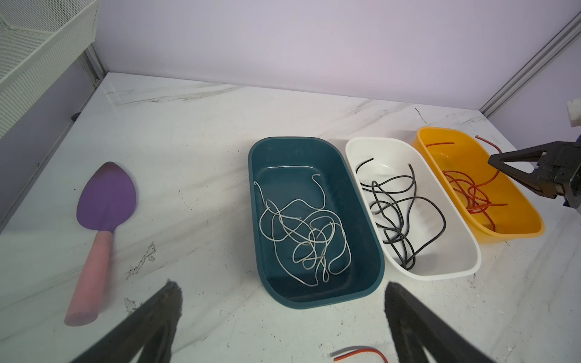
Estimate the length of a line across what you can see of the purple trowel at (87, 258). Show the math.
True span ≈ 19.8 cm
Endpoints: (65, 323), (119, 167)
Span in the image = √((119 − 65)² + (323 − 167)²) = 165 px
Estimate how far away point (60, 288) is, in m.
0.239
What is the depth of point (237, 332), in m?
0.246
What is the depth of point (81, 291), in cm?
21.5
